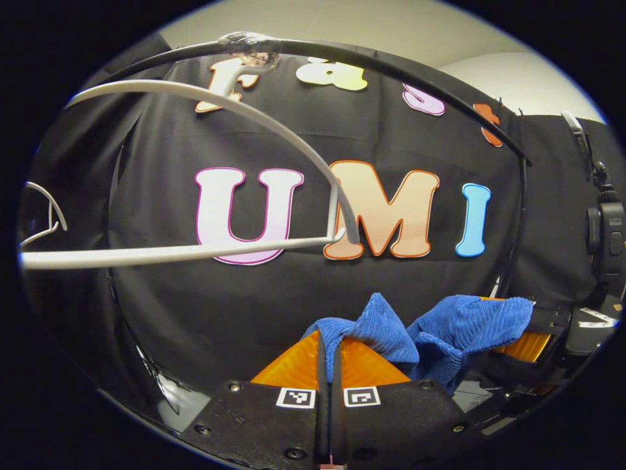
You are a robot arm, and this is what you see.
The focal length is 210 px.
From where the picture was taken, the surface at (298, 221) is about 0.596 meters away.
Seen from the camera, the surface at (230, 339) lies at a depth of 0.558 meters.
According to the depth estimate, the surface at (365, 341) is 0.117 meters from the camera.
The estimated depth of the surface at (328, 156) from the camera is 0.561 meters.
